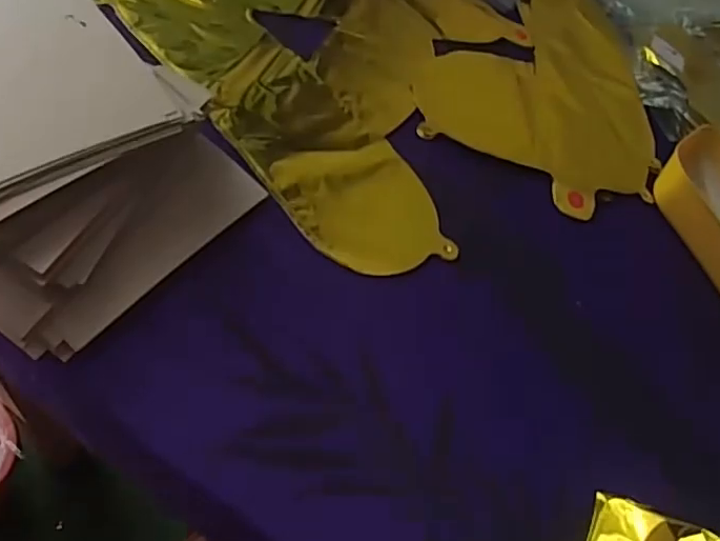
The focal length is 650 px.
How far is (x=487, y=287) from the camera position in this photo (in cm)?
44.8

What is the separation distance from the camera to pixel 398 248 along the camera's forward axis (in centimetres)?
44.2

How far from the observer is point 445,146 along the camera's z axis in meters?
0.514

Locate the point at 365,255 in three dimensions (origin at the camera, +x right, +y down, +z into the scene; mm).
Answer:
(4, -10, 429)

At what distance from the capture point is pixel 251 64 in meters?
0.493

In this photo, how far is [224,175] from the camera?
41.9 centimetres

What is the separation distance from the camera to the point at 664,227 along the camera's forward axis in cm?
57.8

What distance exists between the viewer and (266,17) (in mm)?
532

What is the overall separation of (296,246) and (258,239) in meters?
0.025

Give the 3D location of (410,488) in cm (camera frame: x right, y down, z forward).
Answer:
(3.4, 12.6, 37.0)

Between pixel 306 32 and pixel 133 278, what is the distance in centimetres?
29.1

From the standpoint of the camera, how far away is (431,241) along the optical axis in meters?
0.453

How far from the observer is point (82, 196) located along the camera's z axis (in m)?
0.341

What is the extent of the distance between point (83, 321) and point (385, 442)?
0.189 m

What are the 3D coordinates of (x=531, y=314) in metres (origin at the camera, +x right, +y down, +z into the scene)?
(0.123, 0.027, 0.447)
